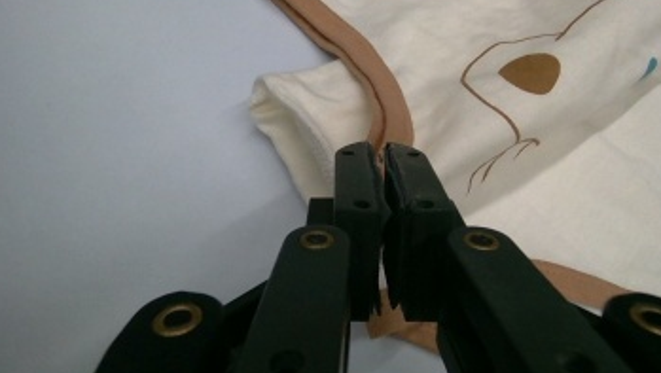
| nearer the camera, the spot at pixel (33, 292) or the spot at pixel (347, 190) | spot at pixel (347, 190) |
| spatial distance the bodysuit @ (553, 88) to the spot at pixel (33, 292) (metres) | 0.173 |
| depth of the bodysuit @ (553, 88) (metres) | 0.137 |
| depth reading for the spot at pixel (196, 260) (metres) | 0.127 |
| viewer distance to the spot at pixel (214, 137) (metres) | 0.147 |
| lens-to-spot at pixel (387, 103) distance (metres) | 0.141 |
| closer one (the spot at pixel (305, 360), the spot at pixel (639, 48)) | spot at pixel (305, 360) |
